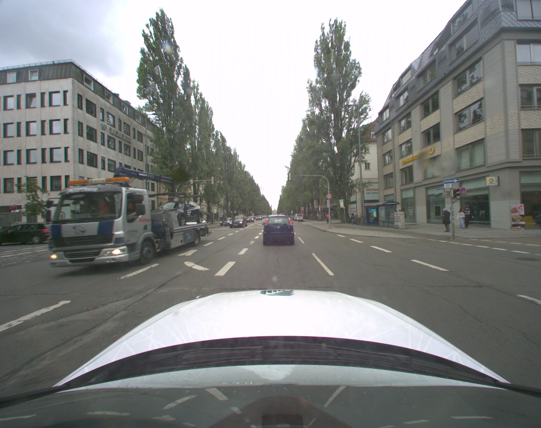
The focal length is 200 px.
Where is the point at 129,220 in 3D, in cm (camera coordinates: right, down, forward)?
(-449, 23, 630)

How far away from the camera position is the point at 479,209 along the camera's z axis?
2051 cm

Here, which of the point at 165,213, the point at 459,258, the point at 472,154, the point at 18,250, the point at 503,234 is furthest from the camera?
the point at 472,154

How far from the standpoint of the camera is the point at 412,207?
86.7 feet

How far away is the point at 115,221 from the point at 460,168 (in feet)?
86.2

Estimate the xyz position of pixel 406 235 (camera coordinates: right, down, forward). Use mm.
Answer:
(9369, 1563, 14332)

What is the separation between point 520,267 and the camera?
5.65m

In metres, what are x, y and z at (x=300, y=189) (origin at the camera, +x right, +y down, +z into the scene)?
(8.07, -7.25, 62.65)

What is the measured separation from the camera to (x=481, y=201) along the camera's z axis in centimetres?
2043

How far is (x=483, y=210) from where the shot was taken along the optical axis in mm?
19225

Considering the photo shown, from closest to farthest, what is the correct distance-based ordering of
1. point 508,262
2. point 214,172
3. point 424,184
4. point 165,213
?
point 508,262 → point 165,213 → point 424,184 → point 214,172

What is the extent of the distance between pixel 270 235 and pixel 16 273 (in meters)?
8.69

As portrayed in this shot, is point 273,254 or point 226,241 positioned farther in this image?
point 226,241

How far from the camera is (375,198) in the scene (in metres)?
41.9

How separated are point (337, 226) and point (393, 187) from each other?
38.6 feet

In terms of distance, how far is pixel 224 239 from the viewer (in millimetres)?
14256

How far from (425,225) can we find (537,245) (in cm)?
1360

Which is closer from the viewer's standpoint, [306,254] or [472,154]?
[306,254]

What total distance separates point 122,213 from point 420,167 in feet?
95.1

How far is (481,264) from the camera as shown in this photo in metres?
5.96

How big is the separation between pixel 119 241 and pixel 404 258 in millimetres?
9430

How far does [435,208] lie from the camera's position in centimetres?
2294
